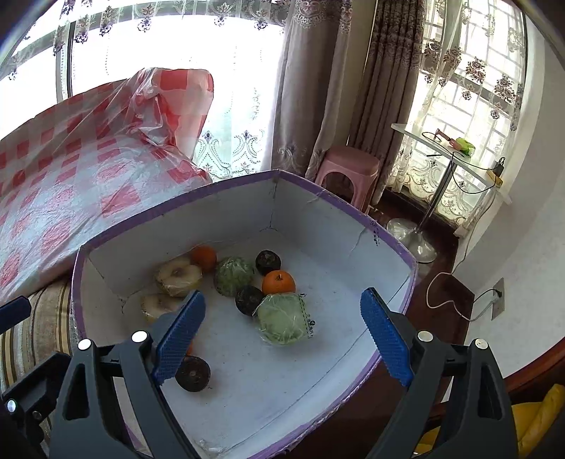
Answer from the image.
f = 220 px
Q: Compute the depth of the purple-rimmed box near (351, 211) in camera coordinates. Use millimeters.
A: Approximately 275 mm.
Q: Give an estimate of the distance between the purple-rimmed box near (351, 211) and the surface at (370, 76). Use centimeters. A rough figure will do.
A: Approximately 133 cm.
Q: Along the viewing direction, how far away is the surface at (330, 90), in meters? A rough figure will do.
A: Approximately 0.81 m.
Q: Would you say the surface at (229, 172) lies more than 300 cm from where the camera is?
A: Nope.
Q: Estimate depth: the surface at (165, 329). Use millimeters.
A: Approximately 75 mm.
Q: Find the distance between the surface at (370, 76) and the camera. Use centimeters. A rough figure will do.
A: Approximately 104 cm.
